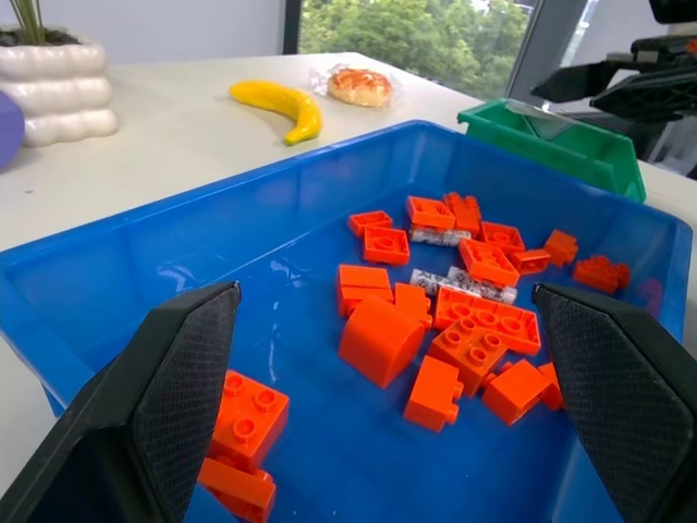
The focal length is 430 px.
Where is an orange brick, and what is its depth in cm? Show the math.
Position in the image: (431, 409)
Edges: (425, 427), (448, 364)
Size in the image = √((448 - 425)² + (427 - 364)²) = 67 px
Actual size ≈ 3.3 cm
Distance from the camera = focal length × actual size / size in the image = 430 × 3.3 / 67 = 21.2 cm
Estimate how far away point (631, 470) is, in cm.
6.6
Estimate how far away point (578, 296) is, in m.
0.085
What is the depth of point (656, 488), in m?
0.060
